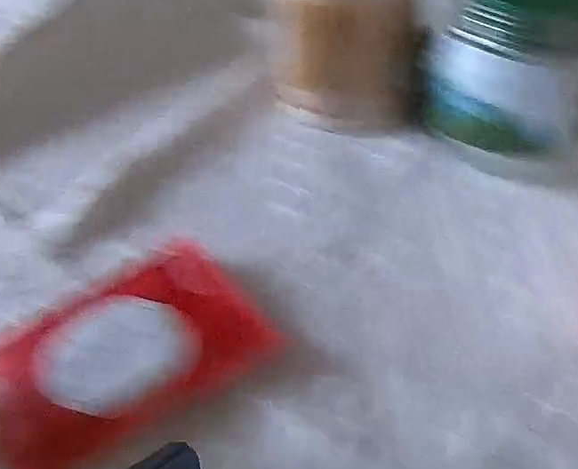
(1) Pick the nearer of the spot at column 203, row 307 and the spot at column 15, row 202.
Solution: The spot at column 203, row 307
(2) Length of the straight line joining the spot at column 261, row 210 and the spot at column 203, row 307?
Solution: Approx. 6.1 centimetres
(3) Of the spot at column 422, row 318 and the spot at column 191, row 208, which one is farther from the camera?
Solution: The spot at column 191, row 208
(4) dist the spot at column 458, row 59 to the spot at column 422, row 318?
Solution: Approx. 11.7 centimetres
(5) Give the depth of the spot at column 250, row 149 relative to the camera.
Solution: Approx. 31.7 centimetres
